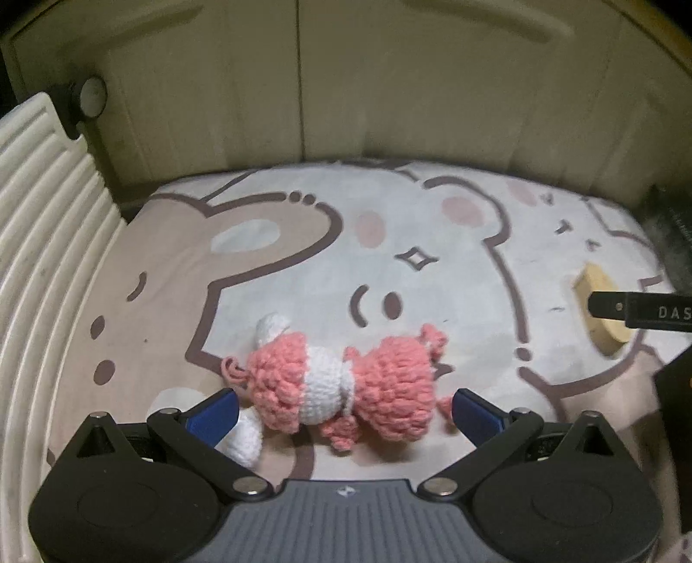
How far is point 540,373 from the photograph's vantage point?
21.0cm

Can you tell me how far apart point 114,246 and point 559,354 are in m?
0.446

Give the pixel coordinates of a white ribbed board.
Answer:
(47, 225)

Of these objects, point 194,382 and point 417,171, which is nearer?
point 194,382

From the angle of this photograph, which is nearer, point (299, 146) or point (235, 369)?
point (235, 369)

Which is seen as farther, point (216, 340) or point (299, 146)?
point (299, 146)

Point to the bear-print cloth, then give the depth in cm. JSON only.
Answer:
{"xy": [431, 260], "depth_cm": 26.7}

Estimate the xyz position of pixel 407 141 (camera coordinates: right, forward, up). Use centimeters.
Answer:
(7.1, 32.7, 19.9)

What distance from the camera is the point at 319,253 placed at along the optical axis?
0.878 ft

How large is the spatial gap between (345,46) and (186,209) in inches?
9.24

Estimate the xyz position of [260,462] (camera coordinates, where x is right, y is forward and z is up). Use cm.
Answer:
(-5.1, 17.6, -8.8)

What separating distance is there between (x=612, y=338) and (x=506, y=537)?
26.1 centimetres

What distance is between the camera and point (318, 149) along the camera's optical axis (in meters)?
0.334

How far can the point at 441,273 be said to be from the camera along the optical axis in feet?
0.851

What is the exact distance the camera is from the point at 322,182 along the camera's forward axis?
319 mm

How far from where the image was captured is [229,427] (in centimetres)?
12.6

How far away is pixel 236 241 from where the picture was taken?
276 millimetres

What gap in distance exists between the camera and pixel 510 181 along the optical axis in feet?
1.112

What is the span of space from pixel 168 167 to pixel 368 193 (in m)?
0.250
